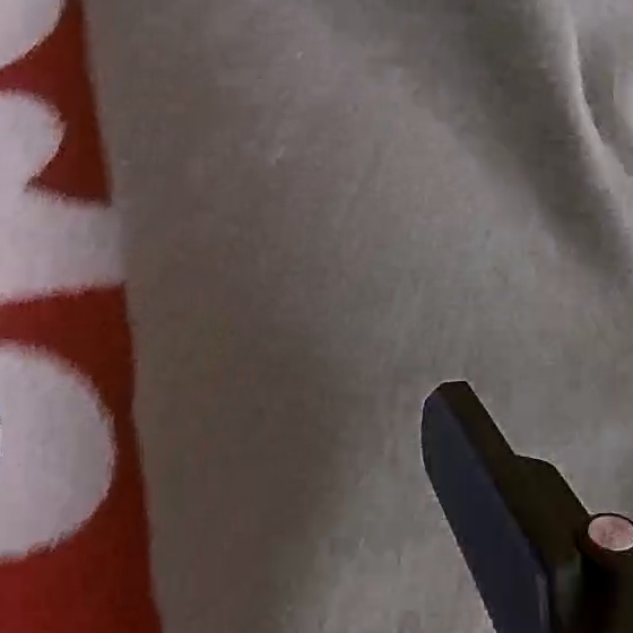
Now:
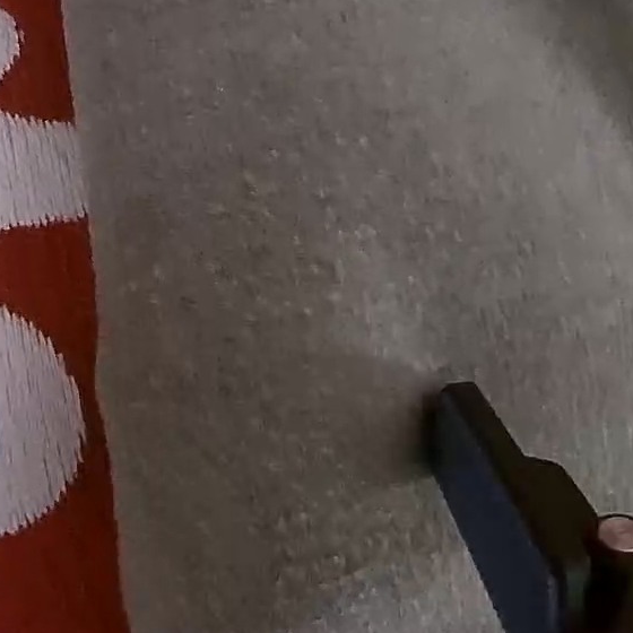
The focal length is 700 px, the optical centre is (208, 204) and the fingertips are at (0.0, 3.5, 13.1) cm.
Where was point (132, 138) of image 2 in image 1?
[156, 214]
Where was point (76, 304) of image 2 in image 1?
[113, 358]
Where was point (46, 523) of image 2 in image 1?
[75, 541]
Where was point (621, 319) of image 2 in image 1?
[569, 363]
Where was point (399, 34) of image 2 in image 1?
[371, 128]
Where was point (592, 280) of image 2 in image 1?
[543, 328]
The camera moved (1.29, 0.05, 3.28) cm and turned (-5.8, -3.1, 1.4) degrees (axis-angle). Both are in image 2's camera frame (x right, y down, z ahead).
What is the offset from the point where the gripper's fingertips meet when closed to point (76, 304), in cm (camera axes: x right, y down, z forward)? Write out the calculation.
Match in image 1: (113, 358)
Lens distortion: small
With the camera's turn undone = (113, 358) rotated by (5.8, 3.1, -1.4) degrees = (155, 286)
Shift in x = 155 − 76 = 79 px
Pixels from centre = 155 − 208 = -53 px
Depth = (focal length × move right − pixels from centre × move ahead) / shift = (700 × 1.29 − (-53) × 3.28) / 79 = (903 − (-173.84)) / 79 = 1076.84 / 79 = 13.6 cm
Right of the camera = (x − centre x) × depth / focal length = (76 − 208) × 13.6 / 700 = -2.6 cm
Down from the camera = (y − centre y) × depth / focal length = (304 − 204) × 13.6 / 700 = 1.9 cm
Offset = (right, down, depth) − fingertips = (-2.6, 1.9, 13.6) − (0.0, 3.5, 13.1) = (-2.6, -1.6, 0.5) cm
Is that point where the fingertips would close? maybe
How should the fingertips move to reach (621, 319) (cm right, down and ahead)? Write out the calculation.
Match in image 1: (569, 363)
Lens distortion: too large to triangulate
Estimated depth ≈ 12.2 cm
Right of the camera ≈ 8.3 cm
Down from the camera ≈ 2.3 cm
Offset = (right, down, depth) − fingertips = (8.3, 2.3, 12.2) − (0.0, 3.5, 13.1) = (8.3, -1.2, -0.9) cm
Is that point where the fingertips would close? no
